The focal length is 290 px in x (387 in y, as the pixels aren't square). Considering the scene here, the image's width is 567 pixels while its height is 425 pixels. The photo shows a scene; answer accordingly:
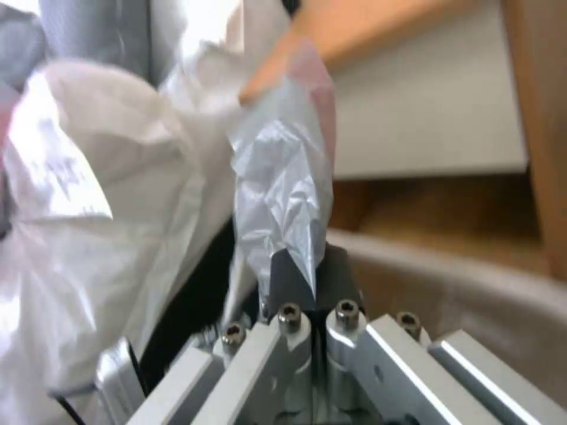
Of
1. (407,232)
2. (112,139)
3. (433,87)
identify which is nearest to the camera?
(433,87)

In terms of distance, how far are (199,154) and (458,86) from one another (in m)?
0.39

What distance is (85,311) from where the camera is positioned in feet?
1.22

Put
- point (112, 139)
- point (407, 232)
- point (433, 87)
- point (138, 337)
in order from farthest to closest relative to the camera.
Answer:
point (407, 232) → point (138, 337) → point (112, 139) → point (433, 87)

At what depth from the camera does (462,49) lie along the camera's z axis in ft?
0.84

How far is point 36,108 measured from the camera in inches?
12.42

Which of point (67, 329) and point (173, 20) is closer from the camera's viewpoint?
point (67, 329)

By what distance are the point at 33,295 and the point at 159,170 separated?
191mm

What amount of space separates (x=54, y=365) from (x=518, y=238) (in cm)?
66.8

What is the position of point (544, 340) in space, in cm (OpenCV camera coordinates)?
(38.1, 14.2, 41.8)

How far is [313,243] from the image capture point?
11.6 cm

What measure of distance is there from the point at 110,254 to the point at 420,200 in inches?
22.42

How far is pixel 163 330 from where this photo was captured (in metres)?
0.44

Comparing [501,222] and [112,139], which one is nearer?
[112,139]

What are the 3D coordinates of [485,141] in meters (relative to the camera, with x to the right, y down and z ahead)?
(0.211, -0.055, 0.299)

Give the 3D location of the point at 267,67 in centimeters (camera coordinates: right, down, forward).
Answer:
(-2.6, -17.4, 46.3)

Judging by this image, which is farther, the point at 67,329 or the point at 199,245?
the point at 199,245

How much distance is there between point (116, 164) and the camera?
371 mm

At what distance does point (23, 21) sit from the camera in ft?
1.78

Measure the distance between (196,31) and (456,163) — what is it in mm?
483

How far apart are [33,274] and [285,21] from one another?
591 millimetres

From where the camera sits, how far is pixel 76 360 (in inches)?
14.25

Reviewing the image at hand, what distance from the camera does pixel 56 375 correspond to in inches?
13.87
